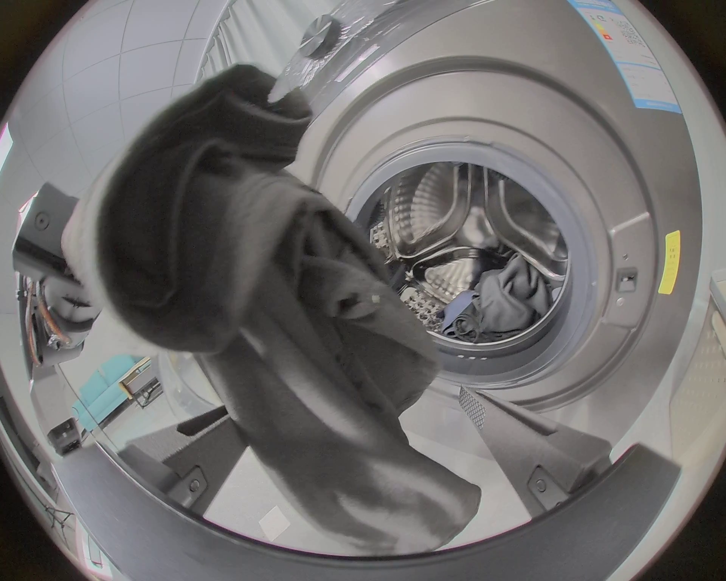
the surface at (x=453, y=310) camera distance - 0.392 meters
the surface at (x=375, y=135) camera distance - 0.177 meters
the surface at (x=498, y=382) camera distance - 0.224 meters
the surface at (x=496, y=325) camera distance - 0.287 meters
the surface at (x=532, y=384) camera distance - 0.188 meters
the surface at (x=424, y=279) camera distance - 0.583 meters
